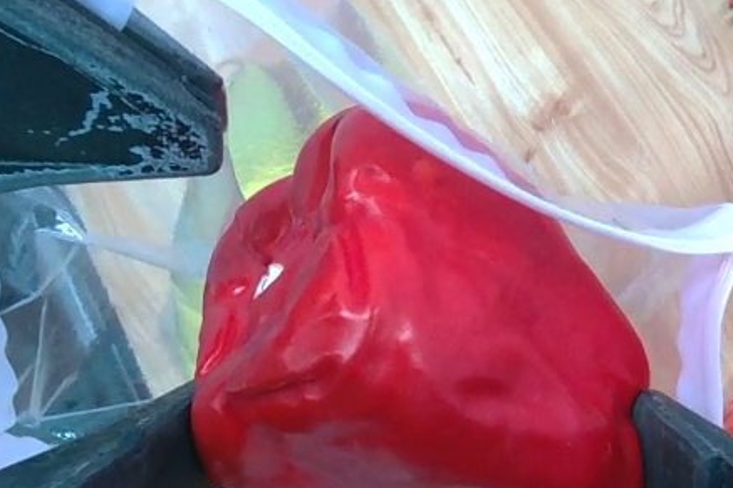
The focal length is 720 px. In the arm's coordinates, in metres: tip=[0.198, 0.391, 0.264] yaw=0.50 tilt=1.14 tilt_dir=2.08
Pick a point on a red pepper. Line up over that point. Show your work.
Red pepper: pixel (425, 371)
Going straight down, the gripper lands at: (426, 399)
Offset right in the picture ≈ 0.002 m
Offset up in the picture ≈ -0.002 m
Picture right, in the arm's axes = (cos(yaw), sin(yaw)) = (cos(0.50), sin(0.50)) = (0.878, 0.479)
Picture up, in the arm's axes = (-sin(yaw), cos(yaw)) = (-0.479, 0.878)
Move = offset right × picture right + offset up × picture up = 0.002 × (0.878, 0.479) + (-0.002) × (-0.479, 0.878) = (0.003, -0.001) m
Goal = tip + move = (0.198, 0.391) + (0.003, -0.001) = (0.201, 0.390) m
Distance to move = √(0.003² + (-0.001)²) = 0.003 m
Already lined up (within 0.02 m)? 0.003 < 0.02, so yes
